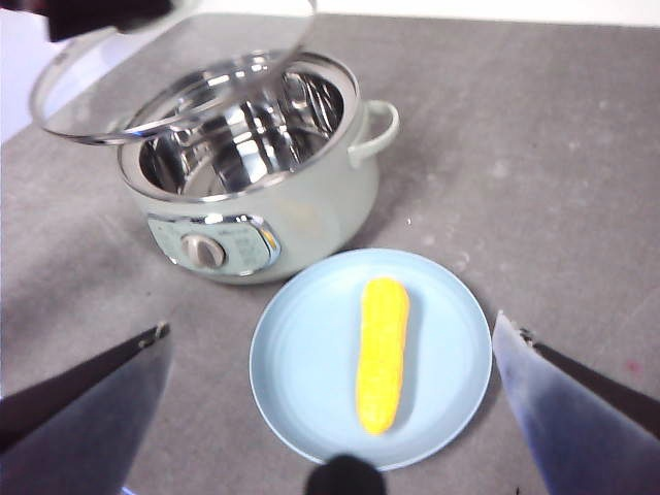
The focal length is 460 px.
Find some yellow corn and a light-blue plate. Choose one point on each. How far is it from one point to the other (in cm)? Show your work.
Yellow corn: at (386, 304), depth: about 38.8 cm
Light-blue plate: at (305, 342), depth: about 41.7 cm
Difference across the image: about 7.9 cm
Depth difference = 41.7 - 38.8 = 2.9 cm
Straight-line distance = sqrt(difference across the image^2 + depth difference^2) = sqrt(7.9^2 + 2.9^2) = 8.4 cm
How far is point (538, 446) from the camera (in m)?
0.11
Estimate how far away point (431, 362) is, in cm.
38.4
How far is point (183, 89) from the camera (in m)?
0.50
